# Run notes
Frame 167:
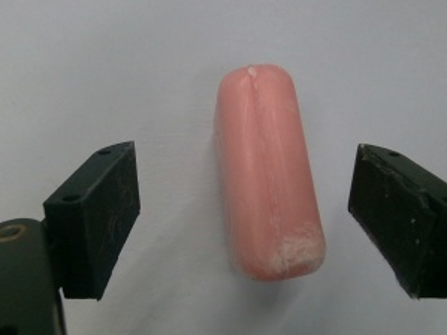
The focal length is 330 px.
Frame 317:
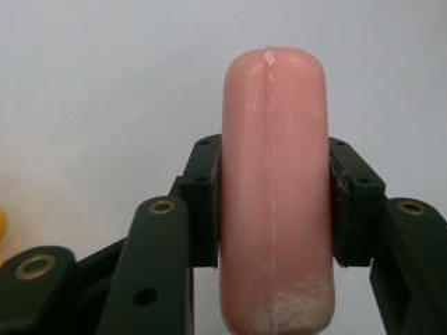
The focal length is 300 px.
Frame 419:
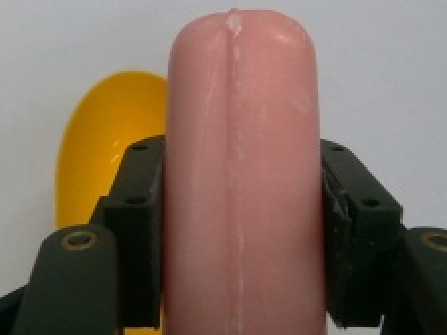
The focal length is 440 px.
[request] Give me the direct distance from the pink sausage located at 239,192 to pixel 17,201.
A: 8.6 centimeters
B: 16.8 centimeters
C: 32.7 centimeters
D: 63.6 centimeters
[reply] B
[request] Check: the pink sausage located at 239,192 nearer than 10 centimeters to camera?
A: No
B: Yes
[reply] B
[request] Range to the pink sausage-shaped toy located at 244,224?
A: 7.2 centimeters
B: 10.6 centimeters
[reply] A
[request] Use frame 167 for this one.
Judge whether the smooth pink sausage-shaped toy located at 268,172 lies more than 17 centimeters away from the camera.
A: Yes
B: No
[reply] B
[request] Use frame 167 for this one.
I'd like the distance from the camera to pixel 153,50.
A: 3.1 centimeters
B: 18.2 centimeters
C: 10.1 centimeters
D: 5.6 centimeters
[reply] B
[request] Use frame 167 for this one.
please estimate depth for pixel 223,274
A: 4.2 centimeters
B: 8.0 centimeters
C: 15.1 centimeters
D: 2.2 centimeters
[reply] C
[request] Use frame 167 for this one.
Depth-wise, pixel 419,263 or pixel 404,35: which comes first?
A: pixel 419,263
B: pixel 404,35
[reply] A
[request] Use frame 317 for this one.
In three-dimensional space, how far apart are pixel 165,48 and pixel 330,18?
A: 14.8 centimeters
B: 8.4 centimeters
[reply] A
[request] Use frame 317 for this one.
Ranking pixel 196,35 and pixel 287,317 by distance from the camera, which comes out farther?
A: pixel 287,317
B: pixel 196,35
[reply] B
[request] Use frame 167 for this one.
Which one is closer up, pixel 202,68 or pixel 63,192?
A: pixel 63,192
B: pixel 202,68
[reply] A
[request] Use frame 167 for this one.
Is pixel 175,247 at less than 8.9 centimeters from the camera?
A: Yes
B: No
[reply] B
